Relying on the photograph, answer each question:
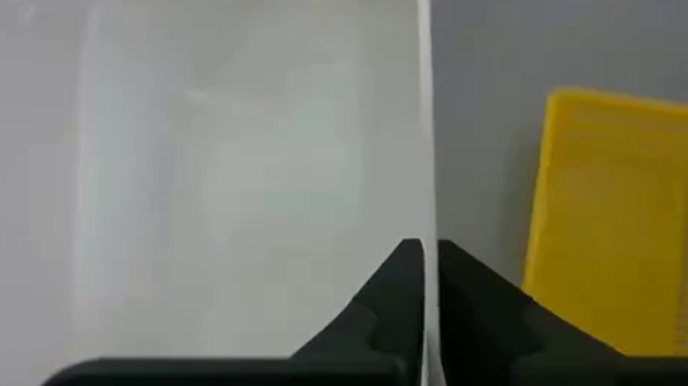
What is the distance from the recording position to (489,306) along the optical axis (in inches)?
2.79

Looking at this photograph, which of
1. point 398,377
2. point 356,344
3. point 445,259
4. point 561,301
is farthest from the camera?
point 561,301

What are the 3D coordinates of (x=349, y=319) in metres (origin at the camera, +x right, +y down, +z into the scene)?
(0.001, 0.018, 0.069)

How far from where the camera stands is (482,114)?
30.6 cm

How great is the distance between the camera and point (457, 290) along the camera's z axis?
7.9 cm

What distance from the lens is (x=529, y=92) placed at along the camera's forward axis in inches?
11.93

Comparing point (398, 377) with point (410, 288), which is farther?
point (410, 288)

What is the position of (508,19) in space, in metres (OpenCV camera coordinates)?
(0.113, -0.119, 0.312)

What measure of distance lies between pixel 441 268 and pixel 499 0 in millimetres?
285

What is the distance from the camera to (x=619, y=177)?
0.284 metres

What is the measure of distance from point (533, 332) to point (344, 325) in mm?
26

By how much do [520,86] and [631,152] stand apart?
0.264 ft

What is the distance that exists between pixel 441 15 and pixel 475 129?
0.278 ft

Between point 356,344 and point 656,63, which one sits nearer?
point 356,344

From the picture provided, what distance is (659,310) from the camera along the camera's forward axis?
269 mm

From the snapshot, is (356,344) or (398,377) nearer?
(398,377)

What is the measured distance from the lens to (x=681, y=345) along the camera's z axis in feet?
0.843

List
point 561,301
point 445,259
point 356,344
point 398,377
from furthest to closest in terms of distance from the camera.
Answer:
1. point 561,301
2. point 445,259
3. point 356,344
4. point 398,377

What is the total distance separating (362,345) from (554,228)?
0.260 metres

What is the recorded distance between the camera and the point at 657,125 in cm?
24.4

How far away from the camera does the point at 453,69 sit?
31.3cm

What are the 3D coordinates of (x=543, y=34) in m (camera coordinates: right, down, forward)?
(0.136, -0.108, 0.307)

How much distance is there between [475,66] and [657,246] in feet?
0.531
